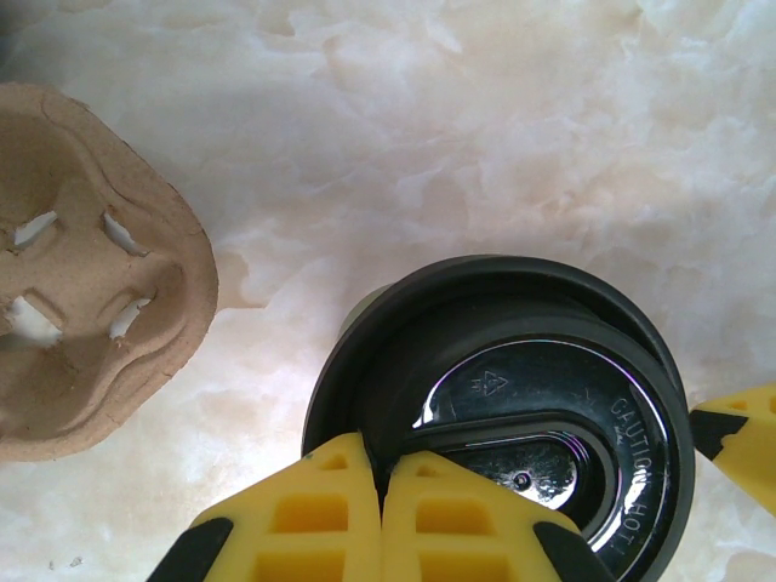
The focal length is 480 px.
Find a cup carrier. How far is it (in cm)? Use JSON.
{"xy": [85, 279], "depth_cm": 18.6}
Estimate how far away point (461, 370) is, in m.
0.09
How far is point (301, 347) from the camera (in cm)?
20.5
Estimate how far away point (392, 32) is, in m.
0.20
